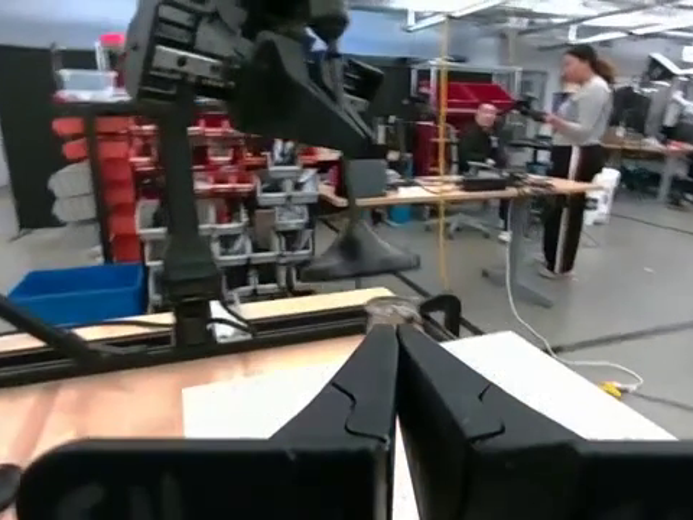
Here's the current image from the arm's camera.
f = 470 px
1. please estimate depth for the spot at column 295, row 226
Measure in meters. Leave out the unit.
2.35
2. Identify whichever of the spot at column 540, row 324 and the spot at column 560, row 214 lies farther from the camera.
spot at column 560, row 214
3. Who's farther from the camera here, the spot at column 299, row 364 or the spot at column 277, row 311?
spot at column 277, row 311
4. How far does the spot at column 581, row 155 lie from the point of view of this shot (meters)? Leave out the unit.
3.42
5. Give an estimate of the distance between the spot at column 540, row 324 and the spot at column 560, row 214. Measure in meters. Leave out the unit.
1.01
